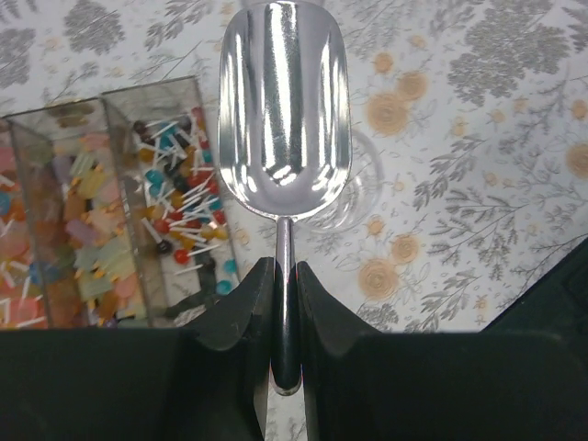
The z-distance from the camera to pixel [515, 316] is 0.37 metres.
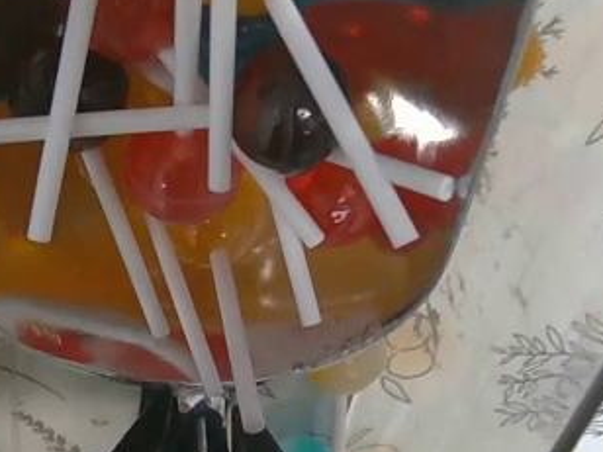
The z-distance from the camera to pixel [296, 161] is 0.09 metres.
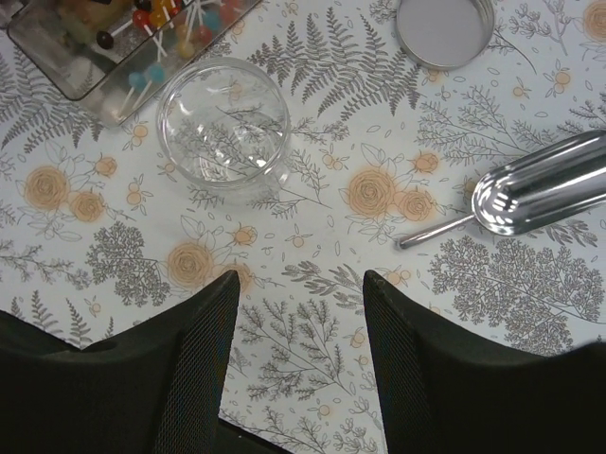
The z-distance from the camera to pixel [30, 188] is 0.33 metres.
